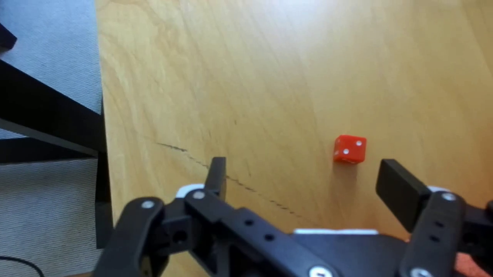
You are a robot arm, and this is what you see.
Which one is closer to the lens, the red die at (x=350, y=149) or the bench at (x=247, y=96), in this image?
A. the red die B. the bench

A

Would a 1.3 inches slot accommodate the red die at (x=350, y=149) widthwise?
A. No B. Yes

B

